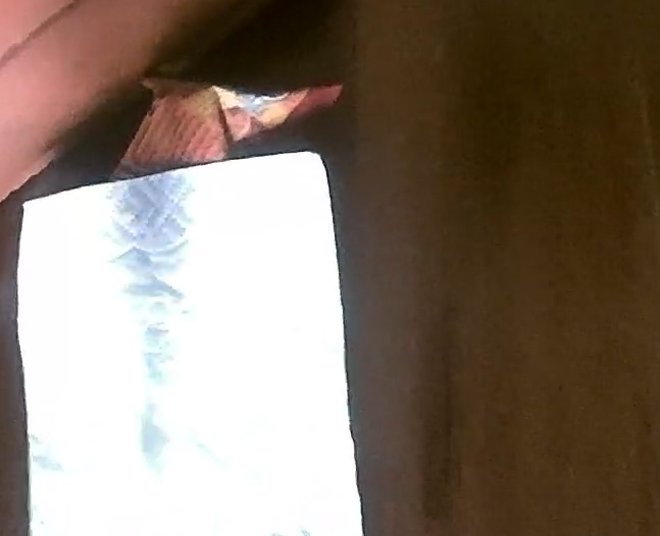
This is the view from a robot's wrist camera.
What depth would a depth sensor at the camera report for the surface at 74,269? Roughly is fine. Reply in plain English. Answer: Around 19 cm.
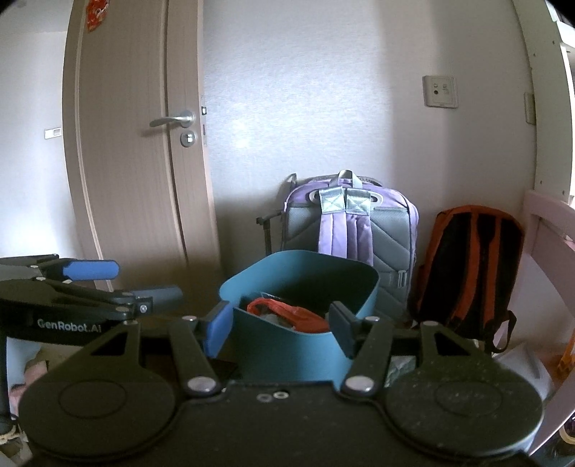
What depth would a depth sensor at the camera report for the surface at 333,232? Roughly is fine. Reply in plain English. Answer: Around 55 cm.
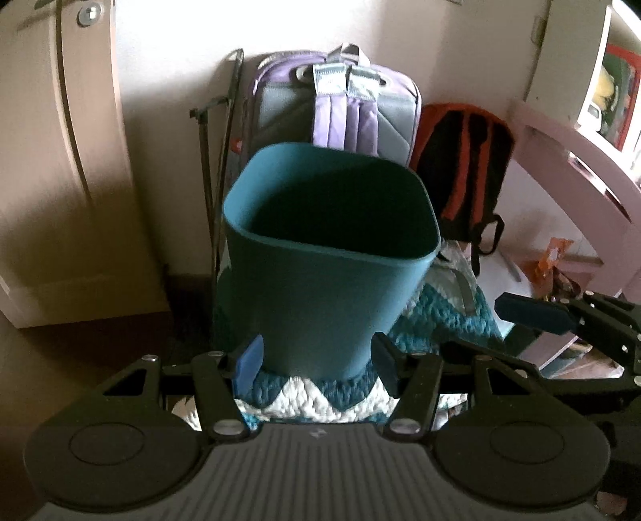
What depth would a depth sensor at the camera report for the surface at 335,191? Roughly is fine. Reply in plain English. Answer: Around 46 cm.
